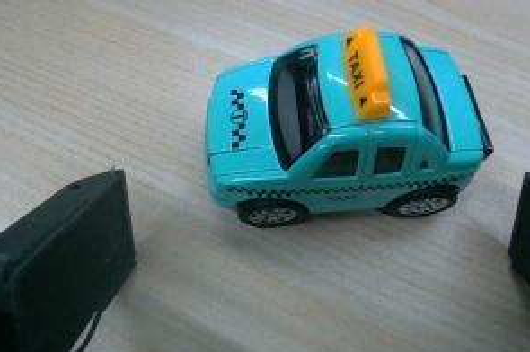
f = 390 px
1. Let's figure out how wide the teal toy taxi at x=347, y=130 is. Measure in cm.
It's about 4.0 centimetres across.
